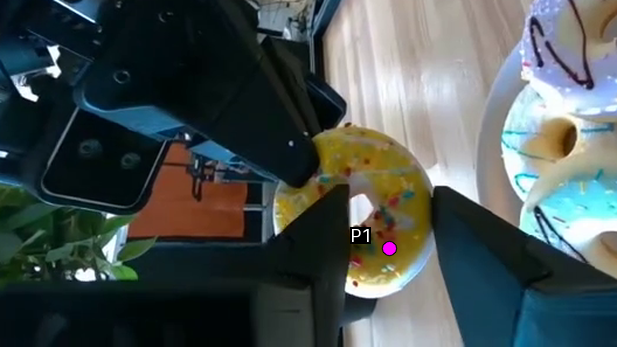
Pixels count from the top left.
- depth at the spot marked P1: 0.101 m
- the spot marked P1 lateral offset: Left 0.003 m
